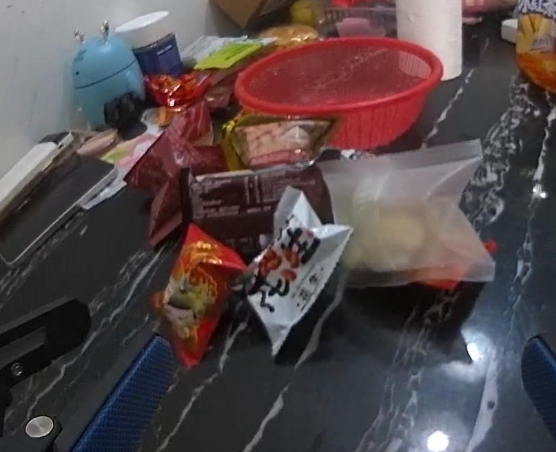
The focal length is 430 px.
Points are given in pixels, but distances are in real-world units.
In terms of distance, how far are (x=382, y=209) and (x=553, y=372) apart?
0.411 feet

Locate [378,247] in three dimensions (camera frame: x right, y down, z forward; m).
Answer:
(0.049, 0.011, 0.205)

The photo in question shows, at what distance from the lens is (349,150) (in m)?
0.29

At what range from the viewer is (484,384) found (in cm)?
17.7

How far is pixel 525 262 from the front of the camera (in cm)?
22.3

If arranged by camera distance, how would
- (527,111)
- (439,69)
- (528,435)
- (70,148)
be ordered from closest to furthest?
(528,435), (439,69), (527,111), (70,148)

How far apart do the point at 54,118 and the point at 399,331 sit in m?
0.47

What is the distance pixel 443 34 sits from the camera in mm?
390

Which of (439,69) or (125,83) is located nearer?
(439,69)

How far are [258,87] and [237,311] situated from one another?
226mm

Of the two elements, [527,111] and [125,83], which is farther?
[125,83]

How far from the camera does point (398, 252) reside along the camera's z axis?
20.0 centimetres

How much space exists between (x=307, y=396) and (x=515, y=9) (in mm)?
658

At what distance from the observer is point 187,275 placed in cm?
22.3

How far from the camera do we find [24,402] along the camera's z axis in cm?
22.1

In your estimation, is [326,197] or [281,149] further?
[281,149]

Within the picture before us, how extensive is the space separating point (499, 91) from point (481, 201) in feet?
0.63

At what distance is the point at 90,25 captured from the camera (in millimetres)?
468

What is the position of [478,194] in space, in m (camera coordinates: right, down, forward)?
(0.142, -0.022, 0.277)

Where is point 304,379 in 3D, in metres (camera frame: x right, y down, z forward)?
(0.011, 0.078, 0.204)

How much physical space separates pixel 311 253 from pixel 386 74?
26.6 centimetres

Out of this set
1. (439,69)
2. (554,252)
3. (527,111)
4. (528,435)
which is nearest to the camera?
(528,435)

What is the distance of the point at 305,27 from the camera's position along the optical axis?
57.3 centimetres
